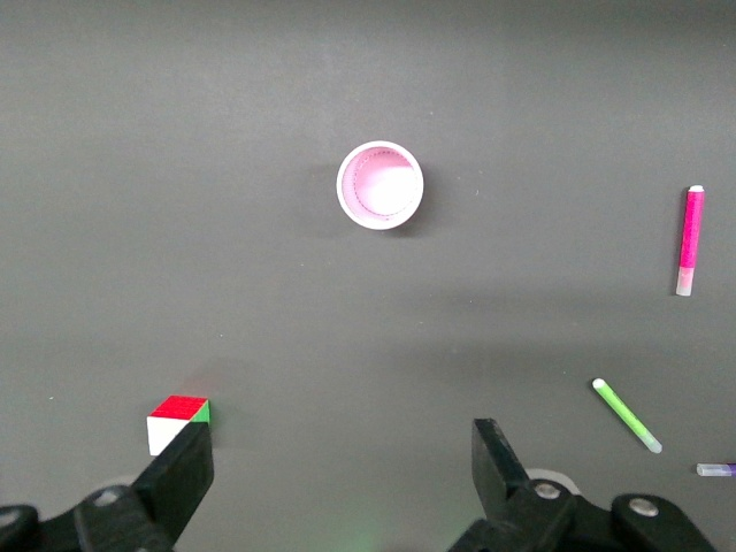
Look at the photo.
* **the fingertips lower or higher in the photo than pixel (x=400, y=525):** higher
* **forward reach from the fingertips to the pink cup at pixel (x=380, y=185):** 39.5 centimeters
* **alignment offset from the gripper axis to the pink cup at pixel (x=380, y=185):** right 2.0 centimeters and up 14.4 centimeters
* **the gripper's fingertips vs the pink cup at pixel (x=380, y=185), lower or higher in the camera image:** lower
